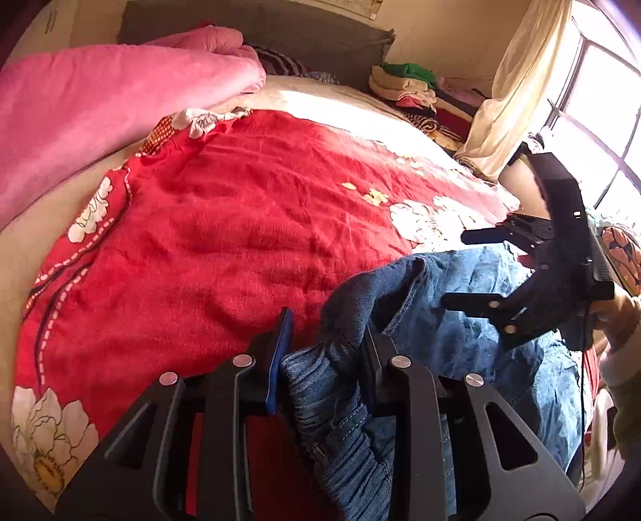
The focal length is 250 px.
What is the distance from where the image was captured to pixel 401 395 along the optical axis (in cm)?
6.5

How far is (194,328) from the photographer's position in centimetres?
13.6

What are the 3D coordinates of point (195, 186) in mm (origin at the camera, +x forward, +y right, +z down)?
(222, -127, -71)

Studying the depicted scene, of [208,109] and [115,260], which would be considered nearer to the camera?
[115,260]

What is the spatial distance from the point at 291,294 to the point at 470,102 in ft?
6.81

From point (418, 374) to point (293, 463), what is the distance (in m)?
0.09

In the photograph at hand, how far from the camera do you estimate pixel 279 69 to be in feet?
3.76

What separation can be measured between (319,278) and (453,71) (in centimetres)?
243.9

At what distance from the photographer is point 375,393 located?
0.07 meters

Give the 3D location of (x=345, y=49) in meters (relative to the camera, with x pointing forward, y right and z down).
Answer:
(1.382, 0.194, -1.570)

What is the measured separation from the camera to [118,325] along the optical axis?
0.12m

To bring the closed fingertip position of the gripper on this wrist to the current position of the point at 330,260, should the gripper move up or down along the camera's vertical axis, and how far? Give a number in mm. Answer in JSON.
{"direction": "up", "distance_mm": 31}

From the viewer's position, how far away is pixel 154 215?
0.17 meters

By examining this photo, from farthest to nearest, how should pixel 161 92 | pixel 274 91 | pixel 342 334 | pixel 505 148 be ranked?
pixel 505 148 > pixel 274 91 > pixel 161 92 > pixel 342 334

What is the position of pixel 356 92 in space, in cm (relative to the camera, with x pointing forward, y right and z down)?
(131.4, 23.6, -104.1)

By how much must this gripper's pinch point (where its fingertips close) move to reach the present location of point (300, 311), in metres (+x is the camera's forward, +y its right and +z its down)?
(0.038, -0.013, 0.004)

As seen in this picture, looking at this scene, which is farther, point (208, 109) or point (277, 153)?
point (208, 109)

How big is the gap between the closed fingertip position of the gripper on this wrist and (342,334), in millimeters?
26

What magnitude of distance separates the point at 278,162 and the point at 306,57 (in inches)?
65.64

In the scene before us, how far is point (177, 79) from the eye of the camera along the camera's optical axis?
0.32 meters

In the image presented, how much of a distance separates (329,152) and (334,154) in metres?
0.01

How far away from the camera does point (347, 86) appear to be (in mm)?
1492

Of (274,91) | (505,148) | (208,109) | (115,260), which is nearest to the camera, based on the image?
(115,260)

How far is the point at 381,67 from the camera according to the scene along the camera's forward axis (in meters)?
1.50

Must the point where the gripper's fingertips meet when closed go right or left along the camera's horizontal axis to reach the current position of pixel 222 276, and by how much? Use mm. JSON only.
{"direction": "left", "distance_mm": 72}

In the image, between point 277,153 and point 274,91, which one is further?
point 274,91

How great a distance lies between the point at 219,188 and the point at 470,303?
0.805ft
